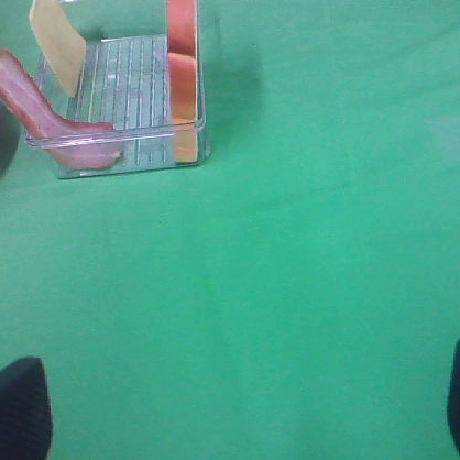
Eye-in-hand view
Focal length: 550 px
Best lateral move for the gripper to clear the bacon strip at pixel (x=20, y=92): right.
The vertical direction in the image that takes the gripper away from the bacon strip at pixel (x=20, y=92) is down.
